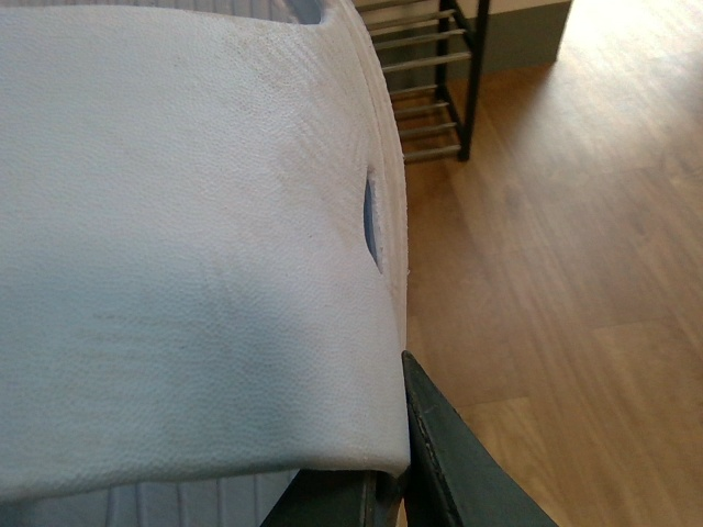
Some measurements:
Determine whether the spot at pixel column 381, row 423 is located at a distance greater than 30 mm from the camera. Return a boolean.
True
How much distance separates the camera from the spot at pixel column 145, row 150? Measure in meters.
It's about 0.062 m away.
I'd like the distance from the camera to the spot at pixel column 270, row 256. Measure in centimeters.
6.1 cm or so.
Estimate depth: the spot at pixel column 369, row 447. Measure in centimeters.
Close to 6.5 cm.
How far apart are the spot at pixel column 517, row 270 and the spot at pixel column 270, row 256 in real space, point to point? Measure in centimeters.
It's about 61.7 cm.
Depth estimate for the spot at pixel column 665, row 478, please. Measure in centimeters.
Its depth is about 46.1 cm.
